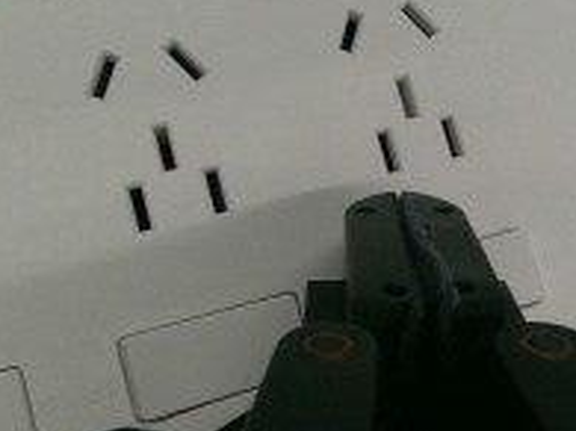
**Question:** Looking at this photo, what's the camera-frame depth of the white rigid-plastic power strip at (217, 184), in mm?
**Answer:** The white rigid-plastic power strip at (217, 184) has a depth from the camera of 111 millimeters.

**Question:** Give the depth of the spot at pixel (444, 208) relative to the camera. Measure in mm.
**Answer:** The spot at pixel (444, 208) appears at a camera distance of 93 millimeters.

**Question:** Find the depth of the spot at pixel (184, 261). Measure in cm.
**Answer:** The distance between the lens and the spot at pixel (184, 261) is 10.7 centimeters.

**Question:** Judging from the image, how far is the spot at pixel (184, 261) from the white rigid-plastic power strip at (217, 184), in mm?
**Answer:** The straight-line distance between the spot at pixel (184, 261) and the white rigid-plastic power strip at (217, 184) is 14 millimeters.

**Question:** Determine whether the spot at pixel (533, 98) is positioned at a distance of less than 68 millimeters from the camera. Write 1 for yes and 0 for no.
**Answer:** 0

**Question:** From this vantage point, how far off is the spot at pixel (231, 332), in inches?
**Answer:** In camera coordinates, the spot at pixel (231, 332) has a depth of 4.1 inches.

